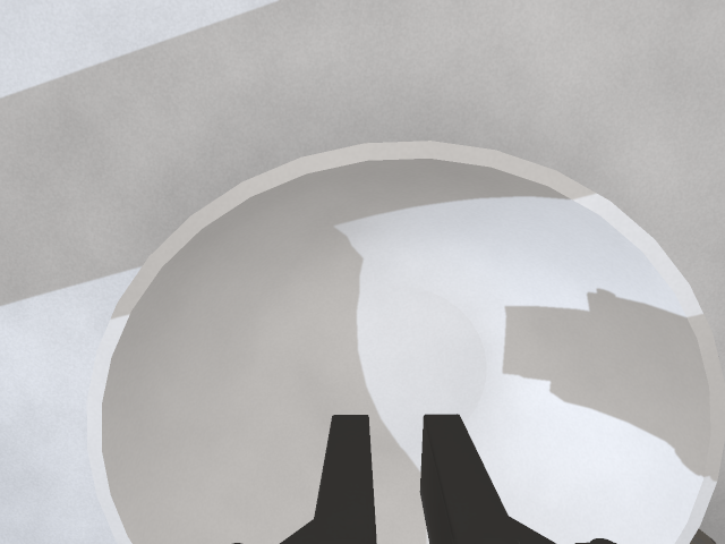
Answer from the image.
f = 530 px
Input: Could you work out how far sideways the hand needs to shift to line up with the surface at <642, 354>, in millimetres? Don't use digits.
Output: fifty-six millimetres to the right
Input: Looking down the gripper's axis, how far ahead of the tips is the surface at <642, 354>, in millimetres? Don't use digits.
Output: seven millimetres
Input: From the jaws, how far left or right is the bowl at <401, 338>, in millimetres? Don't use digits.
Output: four millimetres to the right
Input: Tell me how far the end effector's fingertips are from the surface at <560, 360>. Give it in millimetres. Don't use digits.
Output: fifty-three millimetres
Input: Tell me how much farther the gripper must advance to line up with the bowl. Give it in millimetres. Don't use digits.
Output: thirty-five millimetres
